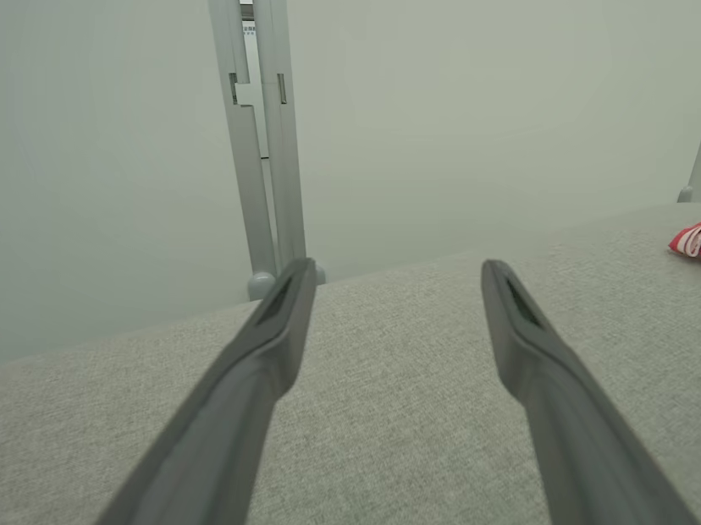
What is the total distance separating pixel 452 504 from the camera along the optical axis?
146 millimetres

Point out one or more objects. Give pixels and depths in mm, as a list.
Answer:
- frosted partition [56, 128]: 448 mm

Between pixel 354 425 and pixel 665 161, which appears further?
pixel 665 161

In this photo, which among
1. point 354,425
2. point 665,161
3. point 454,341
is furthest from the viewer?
point 665,161

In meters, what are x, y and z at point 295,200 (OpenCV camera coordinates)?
(-0.074, -0.085, 0.574)

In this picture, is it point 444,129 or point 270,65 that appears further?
point 444,129

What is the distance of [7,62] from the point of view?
0.41 meters

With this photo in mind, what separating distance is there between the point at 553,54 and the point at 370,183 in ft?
1.21

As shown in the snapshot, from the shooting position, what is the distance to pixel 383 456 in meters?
0.17

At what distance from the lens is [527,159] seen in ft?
2.26

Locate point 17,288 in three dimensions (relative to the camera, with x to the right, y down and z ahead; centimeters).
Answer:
(-38.2, 3.0, 49.6)

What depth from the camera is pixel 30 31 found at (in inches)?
16.02

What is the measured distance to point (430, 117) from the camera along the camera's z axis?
0.59 m

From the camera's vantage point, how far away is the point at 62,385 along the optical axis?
228 mm

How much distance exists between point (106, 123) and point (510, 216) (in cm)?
62.1

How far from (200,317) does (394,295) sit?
130mm

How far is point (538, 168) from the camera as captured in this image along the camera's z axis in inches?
27.95

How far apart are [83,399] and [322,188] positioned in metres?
0.41
